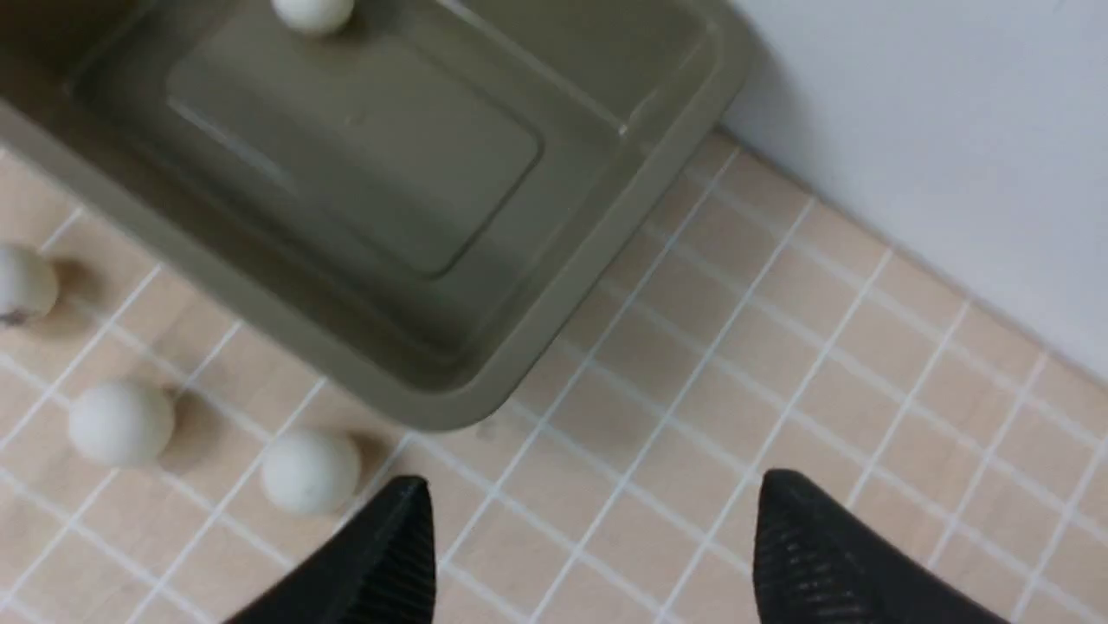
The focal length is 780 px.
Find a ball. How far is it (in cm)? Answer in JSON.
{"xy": [121, 414], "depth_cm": 32.8}
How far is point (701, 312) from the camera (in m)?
0.404
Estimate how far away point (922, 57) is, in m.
0.307
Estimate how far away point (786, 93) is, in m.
0.374
